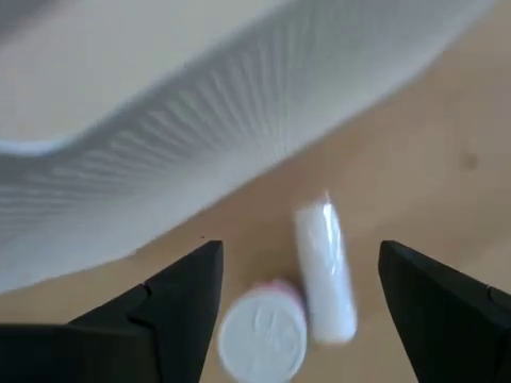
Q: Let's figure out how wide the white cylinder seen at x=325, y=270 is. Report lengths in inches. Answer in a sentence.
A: Edge to edge, the white cylinder seen at x=325, y=270 spans 1.0 in.
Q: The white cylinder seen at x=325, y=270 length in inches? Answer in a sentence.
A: Along its longest axis, the white cylinder seen at x=325, y=270 measures 3.2 in.
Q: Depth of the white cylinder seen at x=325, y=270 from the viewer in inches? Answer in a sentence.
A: Measured from the camera, the white cylinder seen at x=325, y=270 is 8.0 in away.
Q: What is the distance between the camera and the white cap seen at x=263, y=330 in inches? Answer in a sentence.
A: The z-distance from the camera to the white cap seen at x=263, y=330 is 5.9 in.
